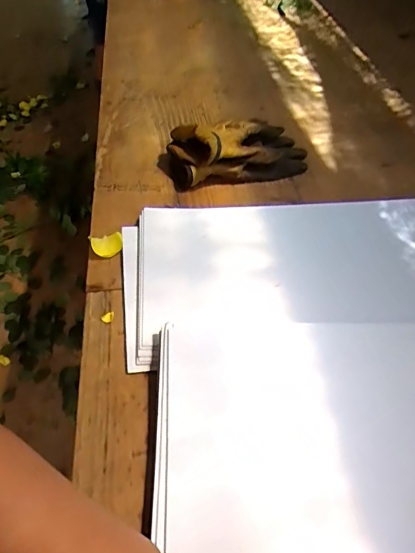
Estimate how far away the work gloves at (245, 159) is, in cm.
62.8
